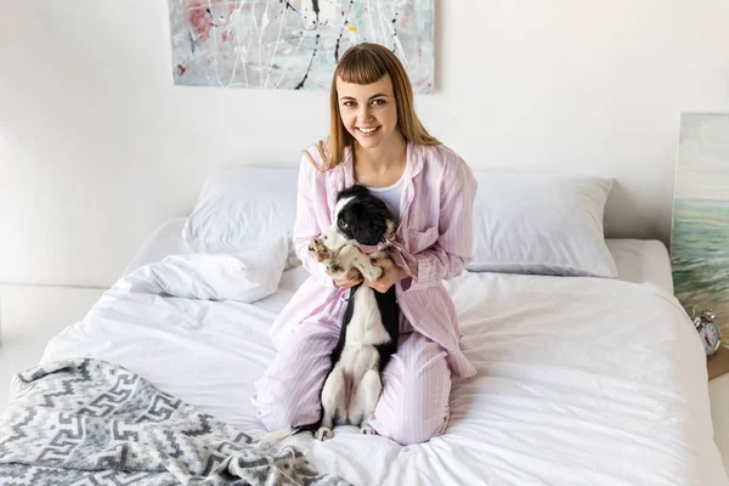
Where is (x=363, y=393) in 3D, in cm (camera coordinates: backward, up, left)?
(-179, -30, 0)

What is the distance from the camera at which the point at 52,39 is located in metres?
2.92

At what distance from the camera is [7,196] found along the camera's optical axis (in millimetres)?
3109

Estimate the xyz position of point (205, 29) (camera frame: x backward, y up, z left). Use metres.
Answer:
(-2.80, 0.68, 0.50)

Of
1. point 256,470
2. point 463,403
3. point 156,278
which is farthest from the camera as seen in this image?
point 156,278

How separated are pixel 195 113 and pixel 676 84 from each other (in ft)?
4.98

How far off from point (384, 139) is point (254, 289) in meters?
0.72

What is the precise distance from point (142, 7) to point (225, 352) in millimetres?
1328

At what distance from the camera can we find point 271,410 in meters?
1.78

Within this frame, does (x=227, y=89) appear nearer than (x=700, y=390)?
No

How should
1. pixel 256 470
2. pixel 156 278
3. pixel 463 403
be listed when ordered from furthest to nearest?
pixel 156 278 > pixel 463 403 > pixel 256 470

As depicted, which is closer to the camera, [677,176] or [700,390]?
[700,390]

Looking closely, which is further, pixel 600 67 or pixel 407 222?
pixel 600 67

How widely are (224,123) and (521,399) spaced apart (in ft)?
5.02

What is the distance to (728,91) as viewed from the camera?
101 inches

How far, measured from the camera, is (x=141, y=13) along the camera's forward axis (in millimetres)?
2848

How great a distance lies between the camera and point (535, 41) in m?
2.63

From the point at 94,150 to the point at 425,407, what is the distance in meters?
1.78

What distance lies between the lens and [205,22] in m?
2.79

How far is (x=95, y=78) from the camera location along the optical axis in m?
2.94

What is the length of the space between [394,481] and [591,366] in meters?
0.62

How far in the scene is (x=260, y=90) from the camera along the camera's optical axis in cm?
285

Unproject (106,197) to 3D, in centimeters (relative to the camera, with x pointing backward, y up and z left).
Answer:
(-308, 16, 90)
